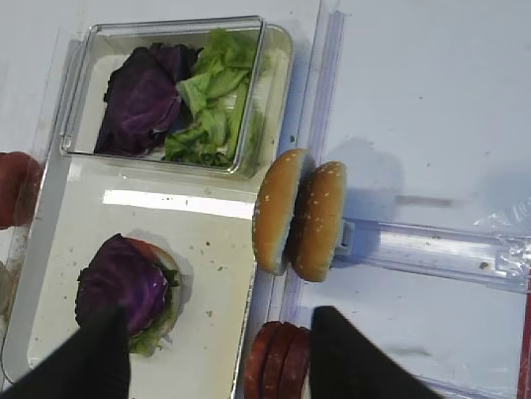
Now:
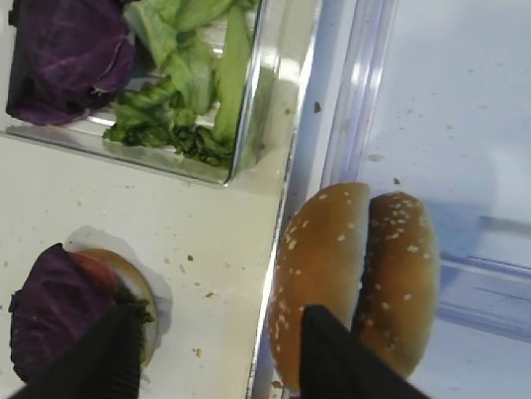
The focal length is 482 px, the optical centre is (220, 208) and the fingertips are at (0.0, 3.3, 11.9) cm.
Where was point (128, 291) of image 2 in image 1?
[163, 264]
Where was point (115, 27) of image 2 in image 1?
[169, 93]
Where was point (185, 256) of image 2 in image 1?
[204, 243]
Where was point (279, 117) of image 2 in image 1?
[268, 146]
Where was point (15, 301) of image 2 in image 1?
[83, 273]
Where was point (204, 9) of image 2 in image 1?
[223, 85]
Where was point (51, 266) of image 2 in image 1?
[113, 245]
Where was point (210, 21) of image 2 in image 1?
[226, 93]
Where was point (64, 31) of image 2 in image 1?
[138, 99]
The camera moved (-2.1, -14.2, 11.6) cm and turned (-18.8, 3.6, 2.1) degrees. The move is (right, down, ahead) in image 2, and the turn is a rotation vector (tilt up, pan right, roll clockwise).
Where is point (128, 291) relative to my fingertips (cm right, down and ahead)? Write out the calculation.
Same point in image 1: (163, 264)
Lens distortion: small
Without the rotation = (163, 264) rotated by (18.8, -3.6, -2.1) degrees = (130, 106)
Disparity in y = 106 − 291 = -185 px
Pixels from centre = 106 − 208 = -102 px
Depth = (focal length × move down − pixels from centre × move ahead) / disparity = (482 × (-14.2) − (-102) × 11.6) / (-185) = (-6844.4 − (-1183.2)) / (-185) = -5661.2 / (-185) = 30.6 cm
Right of the camera = (x − centre x) × depth / focal length = (128 − 220) × 30.6 / 482 = -5.8 cm
Down from the camera = (y − centre y) × depth / focal length = (291 − 208) × 30.6 / 482 = 5.3 cm
From the fingertips = (right, down, depth) − fingertips = (-5.8, 5.3, 30.6) − (0.0, 3.3, 11.9) = (-5.8, 2.0, 18.7) cm
Is that point where the fingertips would close? no
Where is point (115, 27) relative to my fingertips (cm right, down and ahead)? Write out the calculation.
Same point in image 1: (169, 93)
Lens distortion: small
Without the rotation = (169, 93) rotated by (18.8, -3.6, -2.1) degrees = (120, -95)
Disparity in y = -95 − 27 = -122 px
Pixels from centre = -95 − 208 = -303 px
Depth = (focal length × move down − pixels from centre × move ahead) / disparity = (482 × (-14.2) − (-303) × 11.6) / (-122) = (-6844.4 − (-3514.8)) / (-122) = -3329.6 / (-122) = 27.3 cm
Right of the camera = (x − centre x) × depth / focal length = (115 − 220) × 27.3 / 482 = -5.9 cm
Down from the camera = (y − centre y) × depth / focal length = (27 − 208) × 27.3 / 482 = -10.3 cm
From the fingertips = (right, down, depth) − fingertips = (-5.9, -10.3, 27.3) − (0.0, 3.3, 11.9) = (-5.9, -13.6, 15.4) cm
Is that point where the fingertips would close? no
